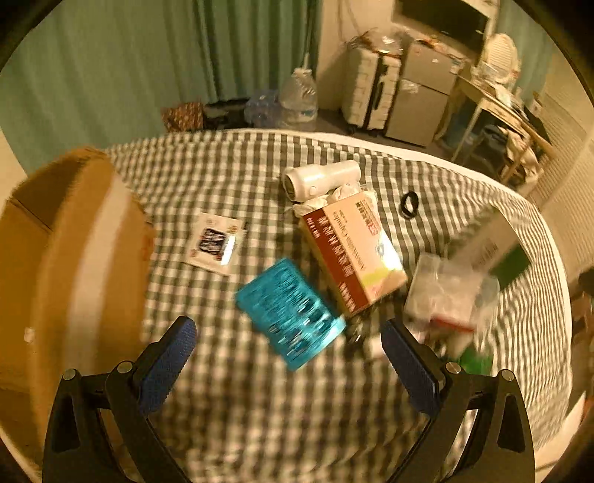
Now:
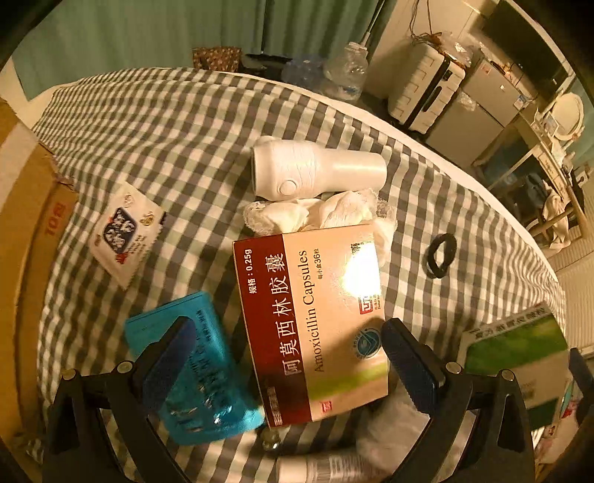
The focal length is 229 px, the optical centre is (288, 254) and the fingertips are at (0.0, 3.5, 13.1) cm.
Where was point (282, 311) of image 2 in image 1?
[334, 242]
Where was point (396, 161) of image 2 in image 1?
[363, 160]
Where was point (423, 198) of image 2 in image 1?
[387, 176]
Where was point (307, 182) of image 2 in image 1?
[321, 185]
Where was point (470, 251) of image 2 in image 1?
[428, 197]
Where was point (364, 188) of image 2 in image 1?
[351, 181]
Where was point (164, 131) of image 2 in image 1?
[213, 178]
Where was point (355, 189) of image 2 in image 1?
[346, 182]
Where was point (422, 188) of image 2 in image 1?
[384, 171]
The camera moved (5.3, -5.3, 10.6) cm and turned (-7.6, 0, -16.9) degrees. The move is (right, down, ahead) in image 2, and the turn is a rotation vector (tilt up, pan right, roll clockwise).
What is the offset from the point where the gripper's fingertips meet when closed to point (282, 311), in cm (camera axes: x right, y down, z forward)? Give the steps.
In image 1: (334, 242)
Lens distortion: small
Corrected for the turn = (334, 242) rotated by (7.6, 0, 16.9) degrees = (341, 226)
Shift in y = 226 - 311 = -85 px
Pixels from centre = 226 - 254 = -28 px
Depth = (focal length * move down - pixels from centre * move ahead) / shift = (229 * (-5.3) - (-28) * 10.6) / (-85) = (-1213.7 - (-296.8)) / (-85) = -916.9 / (-85) = 10.8 cm
Right of the camera: about -0.2 cm
Down from the camera: about 2.8 cm
From the fingertips = (right, down, depth) - fingertips = (-0.2, 2.8, 10.8) - (0.0, 3.5, 13.1) = (-0.2, -0.7, -2.3) cm
Is that point where the fingertips would close? maybe
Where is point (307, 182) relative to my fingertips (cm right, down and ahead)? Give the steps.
In image 1: (321, 185)
Lens distortion: small
Corrected for the turn = (321, 185) rotated by (7.6, 0, 16.9) degrees = (347, 164)
Shift in x = 347 - 307 = 40 px
Pixels from centre = 347 - 288 = 59 px
Depth = (focal length * move right - pixels from centre * move ahead) / shift = (229 * 5.3 - 59 * 10.6) / 40 = (1213.7 - 625.4) / 40 = 588.3 / 40 = 14.7 cm
Right of the camera: about 1.3 cm
Down from the camera: about -4.8 cm
From the fingertips = (right, down, depth) - fingertips = (1.3, -4.8, 14.7) - (0.0, 3.5, 13.1) = (1.3, -8.3, 1.6) cm
Is that point where the fingertips would close? no
